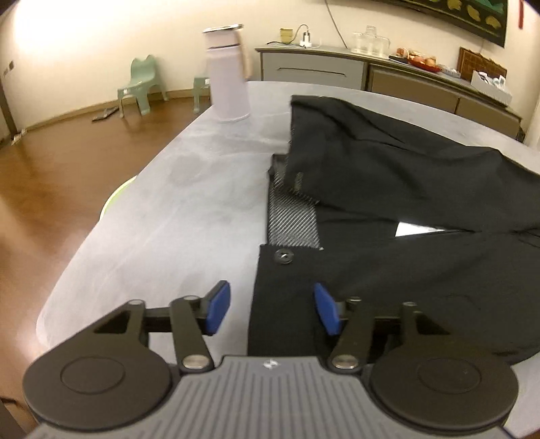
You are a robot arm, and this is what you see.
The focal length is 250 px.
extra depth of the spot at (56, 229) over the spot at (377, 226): 696 millimetres
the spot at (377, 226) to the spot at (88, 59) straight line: 2906 millimetres
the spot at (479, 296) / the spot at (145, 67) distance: 2319 millimetres
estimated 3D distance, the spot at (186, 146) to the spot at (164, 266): 199 millimetres
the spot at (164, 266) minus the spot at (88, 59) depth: -1352 millimetres
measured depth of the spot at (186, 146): 334 millimetres
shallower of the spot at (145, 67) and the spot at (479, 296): the spot at (479, 296)
